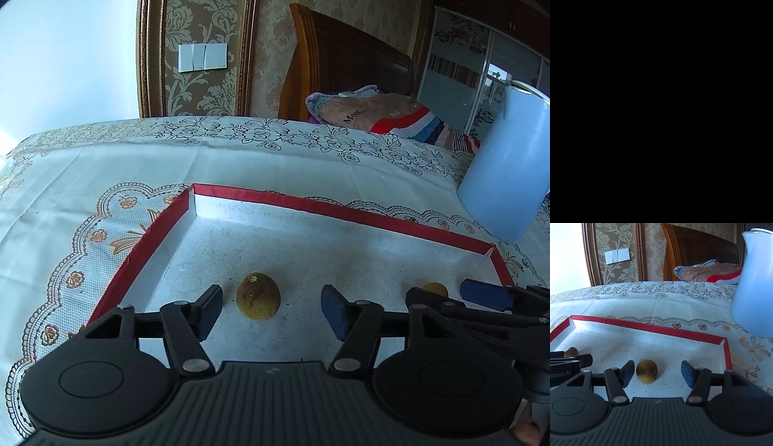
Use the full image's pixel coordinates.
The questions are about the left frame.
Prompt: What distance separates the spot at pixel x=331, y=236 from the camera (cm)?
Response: 22.1 centimeters, roughly.

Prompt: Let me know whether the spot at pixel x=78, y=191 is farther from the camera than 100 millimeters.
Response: yes

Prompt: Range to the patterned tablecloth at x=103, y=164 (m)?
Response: It's roughly 0.283 meters from the lens.

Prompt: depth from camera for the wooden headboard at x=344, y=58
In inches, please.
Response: 40.9 inches or so.

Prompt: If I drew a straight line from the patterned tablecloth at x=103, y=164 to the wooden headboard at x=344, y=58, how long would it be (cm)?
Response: approx 122.3 centimeters

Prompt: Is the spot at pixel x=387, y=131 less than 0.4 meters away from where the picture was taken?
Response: no

